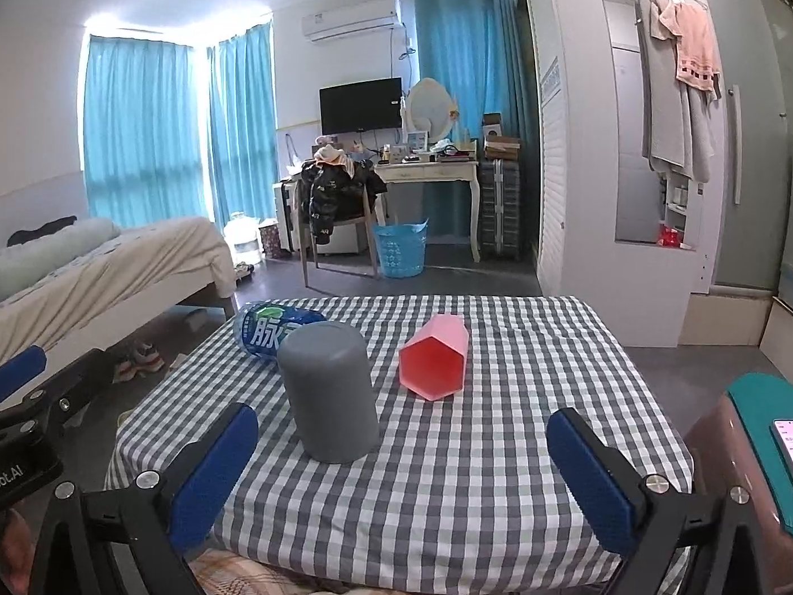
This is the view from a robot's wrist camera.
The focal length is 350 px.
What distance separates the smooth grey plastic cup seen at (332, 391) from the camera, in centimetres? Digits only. 23.9
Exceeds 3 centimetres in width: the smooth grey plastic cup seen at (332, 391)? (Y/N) Y
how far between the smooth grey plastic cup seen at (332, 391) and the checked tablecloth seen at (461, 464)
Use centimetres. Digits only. 11.8
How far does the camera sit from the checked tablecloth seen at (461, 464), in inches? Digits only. 10.1
